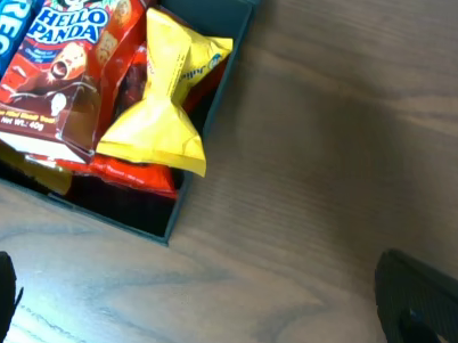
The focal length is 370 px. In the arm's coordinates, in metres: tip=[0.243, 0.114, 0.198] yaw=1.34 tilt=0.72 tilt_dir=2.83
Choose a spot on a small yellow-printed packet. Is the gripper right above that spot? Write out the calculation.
Small yellow-printed packet: pixel (153, 136)
Spot straight below the gripper: (171, 262)
Gap right in the image: about -0.014 m
Gap up in the image: about 0.072 m
Image right, in the arm's axes = (cos(yaw), sin(yaw)) = (cos(1.34), sin(1.34)) = (0.229, 0.973)
Image up, in the arm's axes = (-sin(yaw), cos(yaw)) = (-0.973, 0.229)
Move = gap right * image right + gap up * image up = -0.014 * (0.229, 0.973) + 0.072 * (-0.973, 0.229) = (-0.073, 0.003) m
Goal = tip + move = (0.243, 0.114) + (-0.073, 0.003) = (0.170, 0.117) m
Distance to move = sqrt((-0.073)^2 + 0.003^2) = 0.073 m
Lined up (within 0.02 m)? 0.073 >= 0.02, so no
